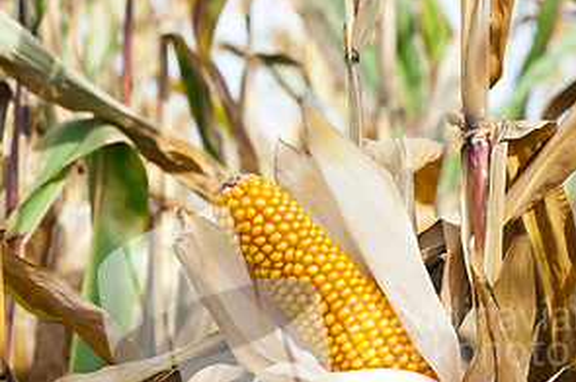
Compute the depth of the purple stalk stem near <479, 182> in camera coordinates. around 45.6 cm
